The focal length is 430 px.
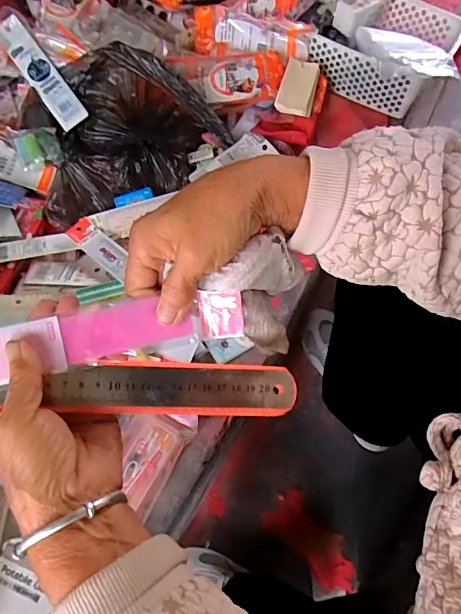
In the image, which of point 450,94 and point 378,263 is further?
point 450,94

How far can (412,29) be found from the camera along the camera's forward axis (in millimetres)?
801

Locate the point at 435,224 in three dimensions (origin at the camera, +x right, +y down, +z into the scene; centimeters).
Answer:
(12.5, -5.0, 26.0)

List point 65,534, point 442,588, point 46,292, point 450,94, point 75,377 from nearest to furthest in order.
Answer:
point 442,588
point 65,534
point 75,377
point 46,292
point 450,94

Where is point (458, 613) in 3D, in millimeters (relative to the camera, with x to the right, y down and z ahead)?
(95, 128, 178)

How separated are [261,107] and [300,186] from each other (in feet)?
1.77

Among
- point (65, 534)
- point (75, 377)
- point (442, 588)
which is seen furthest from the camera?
point (75, 377)

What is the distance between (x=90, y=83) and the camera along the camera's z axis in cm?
69.2

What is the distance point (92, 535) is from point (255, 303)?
172 millimetres

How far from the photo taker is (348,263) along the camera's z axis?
28.3 centimetres

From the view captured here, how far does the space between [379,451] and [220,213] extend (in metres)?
0.57

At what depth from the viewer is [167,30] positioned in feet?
2.59

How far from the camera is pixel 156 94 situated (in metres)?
0.67

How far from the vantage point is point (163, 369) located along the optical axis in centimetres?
28.7

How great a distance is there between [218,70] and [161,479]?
65.0 centimetres

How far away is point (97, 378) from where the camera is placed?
0.28 meters

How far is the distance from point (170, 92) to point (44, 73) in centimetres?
20.7

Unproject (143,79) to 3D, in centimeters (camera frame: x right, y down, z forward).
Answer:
(-13.4, -35.2, 66.0)

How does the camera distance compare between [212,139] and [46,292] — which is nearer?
[46,292]

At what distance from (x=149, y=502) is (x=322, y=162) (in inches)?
16.17

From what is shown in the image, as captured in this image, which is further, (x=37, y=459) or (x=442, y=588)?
(x=37, y=459)

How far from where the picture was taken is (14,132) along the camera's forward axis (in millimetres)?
678

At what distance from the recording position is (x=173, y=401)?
283 mm
